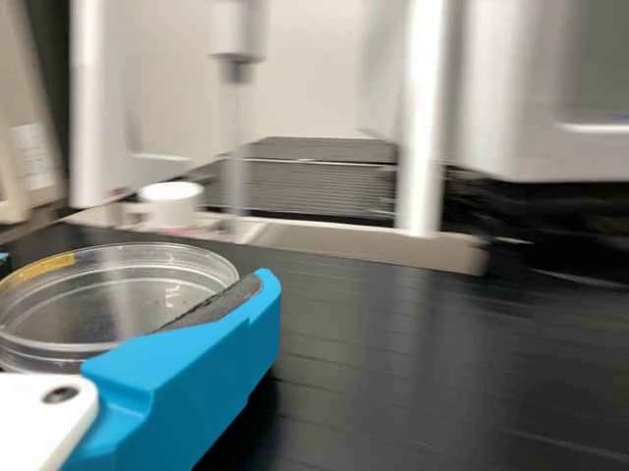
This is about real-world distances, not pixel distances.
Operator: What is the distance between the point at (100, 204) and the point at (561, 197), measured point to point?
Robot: 15 inches
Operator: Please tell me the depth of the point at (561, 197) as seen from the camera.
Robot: 10 inches
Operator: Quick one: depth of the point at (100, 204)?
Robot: 16 inches
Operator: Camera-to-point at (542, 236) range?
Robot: 11 inches
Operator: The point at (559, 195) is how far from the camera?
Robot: 10 inches
